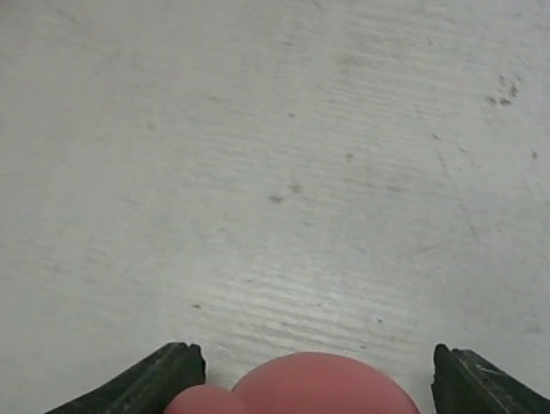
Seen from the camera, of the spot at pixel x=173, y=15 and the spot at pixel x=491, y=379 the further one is the spot at pixel x=173, y=15.
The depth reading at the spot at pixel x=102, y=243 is 18.1 centimeters.
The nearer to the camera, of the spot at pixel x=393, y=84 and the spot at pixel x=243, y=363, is the spot at pixel x=243, y=363.
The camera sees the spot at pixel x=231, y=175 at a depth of 18.6 centimeters.
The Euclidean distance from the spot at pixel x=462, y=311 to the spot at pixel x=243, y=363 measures 6.5 centimeters.
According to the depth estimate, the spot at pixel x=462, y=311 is 16.7 centimeters from the camera.
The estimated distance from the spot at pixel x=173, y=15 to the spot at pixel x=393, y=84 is 7.7 centimeters.
